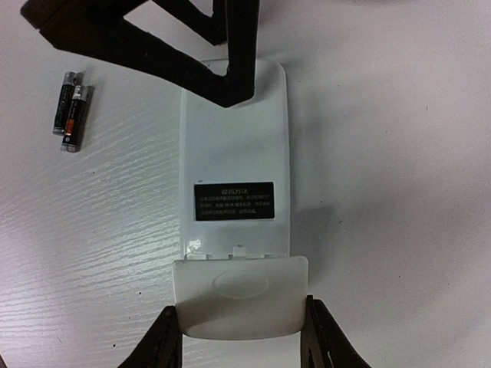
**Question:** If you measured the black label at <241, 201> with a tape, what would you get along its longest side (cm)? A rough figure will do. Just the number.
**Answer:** 4

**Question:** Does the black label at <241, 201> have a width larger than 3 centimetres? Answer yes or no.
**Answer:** No.

